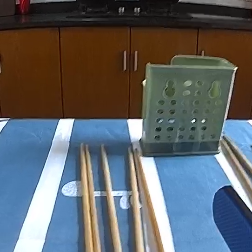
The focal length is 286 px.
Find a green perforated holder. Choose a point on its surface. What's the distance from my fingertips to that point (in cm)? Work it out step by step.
Where the fingertips would meet: pixel (96, 186), depth ≈ 13.1 cm
Green perforated holder: pixel (185, 106), depth ≈ 39.8 cm
Forward = object depth - fingertip depth = 39.8 - 13.1 = 26.7 cm
Right of the fingertips ≈ 12.9 cm
Down from the fingertips ≈ -4.2 cm
Total distance = √(forward² + right² + down²) = √(26.7² + 12.9² + (-4.2)²) = 29.9 cm
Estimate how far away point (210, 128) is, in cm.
41.4
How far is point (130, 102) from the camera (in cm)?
162.1
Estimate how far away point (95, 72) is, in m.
1.557
